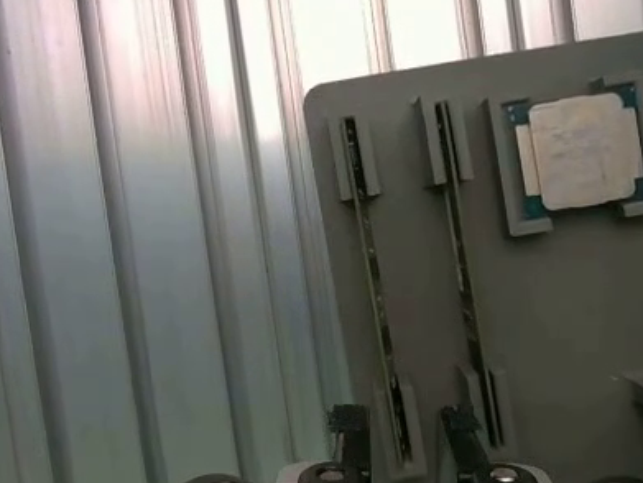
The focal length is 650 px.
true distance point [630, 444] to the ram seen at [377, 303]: 12 cm
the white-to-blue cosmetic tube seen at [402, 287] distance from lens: no white-to-blue cosmetic tube visible
